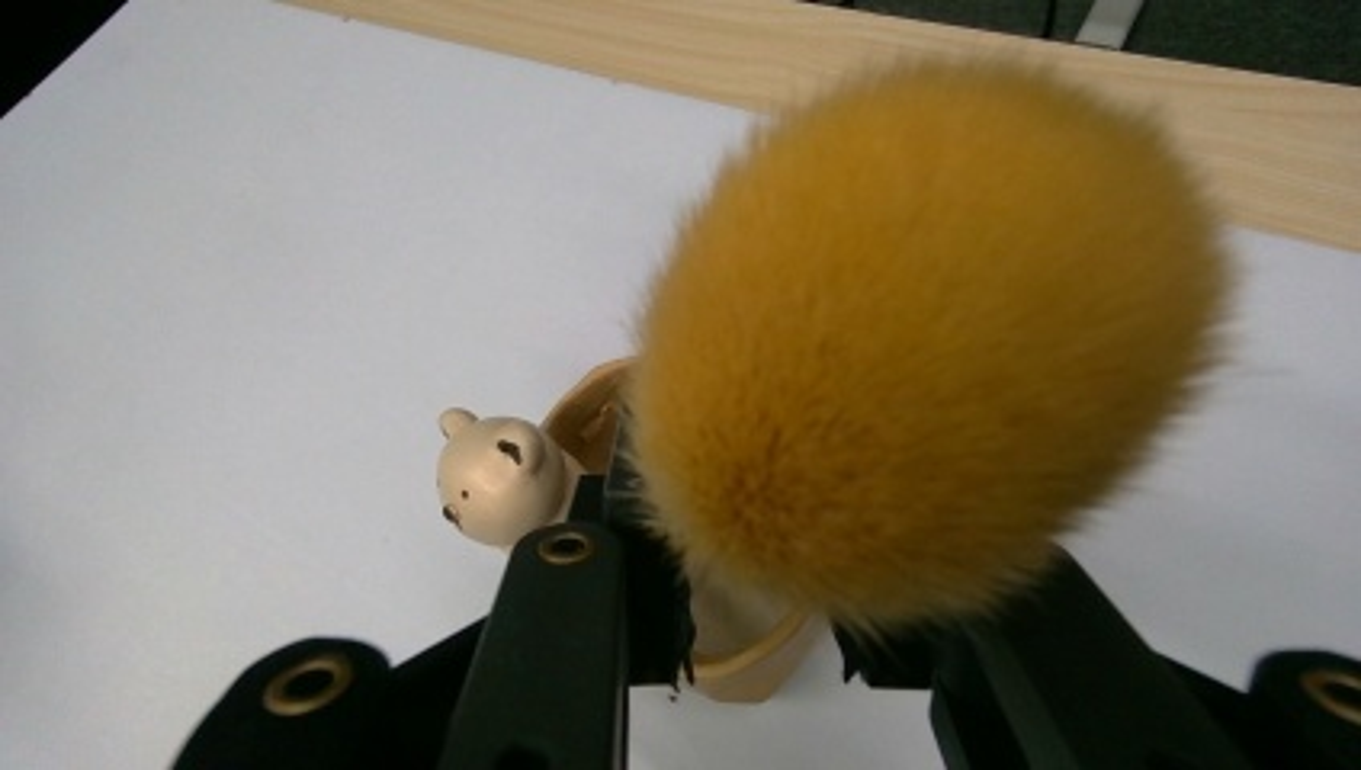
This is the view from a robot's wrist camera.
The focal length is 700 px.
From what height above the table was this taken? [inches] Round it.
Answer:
9 in
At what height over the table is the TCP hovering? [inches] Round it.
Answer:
5 in
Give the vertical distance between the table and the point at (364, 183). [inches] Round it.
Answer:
0 in
